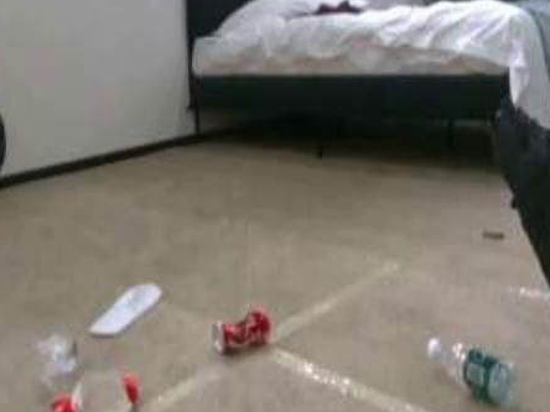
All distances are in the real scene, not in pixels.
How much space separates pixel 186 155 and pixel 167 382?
2.294 meters

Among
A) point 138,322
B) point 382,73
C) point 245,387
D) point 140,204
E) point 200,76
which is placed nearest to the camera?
point 245,387

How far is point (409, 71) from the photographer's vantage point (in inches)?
108.56

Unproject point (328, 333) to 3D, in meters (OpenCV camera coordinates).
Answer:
(0.115, 0.209, 1.384)

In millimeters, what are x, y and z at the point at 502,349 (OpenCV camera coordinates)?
(453, 213, 1297)

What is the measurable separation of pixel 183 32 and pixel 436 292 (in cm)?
245.6

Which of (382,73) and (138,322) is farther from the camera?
(382,73)

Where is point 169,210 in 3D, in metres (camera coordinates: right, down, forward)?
(-0.422, 0.011, 2.358)

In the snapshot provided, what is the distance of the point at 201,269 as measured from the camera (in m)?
1.783

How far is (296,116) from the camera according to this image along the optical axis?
4.194 metres

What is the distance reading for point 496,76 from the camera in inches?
98.90

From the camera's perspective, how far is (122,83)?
10.824ft

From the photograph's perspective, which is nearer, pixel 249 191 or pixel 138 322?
pixel 138 322

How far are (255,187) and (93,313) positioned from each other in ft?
3.914

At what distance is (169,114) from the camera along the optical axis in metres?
3.565

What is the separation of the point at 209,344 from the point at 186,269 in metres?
0.460

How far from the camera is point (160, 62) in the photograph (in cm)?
349.1

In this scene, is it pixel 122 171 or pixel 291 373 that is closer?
pixel 291 373

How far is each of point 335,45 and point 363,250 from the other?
1.318 meters

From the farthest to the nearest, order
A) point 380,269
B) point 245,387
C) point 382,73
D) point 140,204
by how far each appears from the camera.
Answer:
point 382,73 > point 140,204 > point 380,269 > point 245,387

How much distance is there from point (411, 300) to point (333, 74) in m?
1.635

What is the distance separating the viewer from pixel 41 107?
9.648 ft

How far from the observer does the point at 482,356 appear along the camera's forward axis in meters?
1.115
